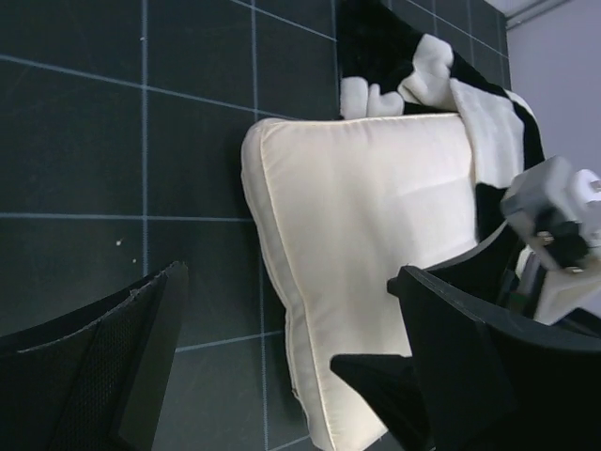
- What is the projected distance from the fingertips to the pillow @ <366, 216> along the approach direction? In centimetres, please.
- 13.5 centimeters
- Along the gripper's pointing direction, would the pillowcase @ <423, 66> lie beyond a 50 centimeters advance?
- no
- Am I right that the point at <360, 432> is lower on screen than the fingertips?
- yes
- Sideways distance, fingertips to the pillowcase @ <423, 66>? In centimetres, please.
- 15.8 centimeters right
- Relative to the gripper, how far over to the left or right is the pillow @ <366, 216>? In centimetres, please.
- 6.2 centimeters right
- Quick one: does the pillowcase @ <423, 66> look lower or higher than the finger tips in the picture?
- higher
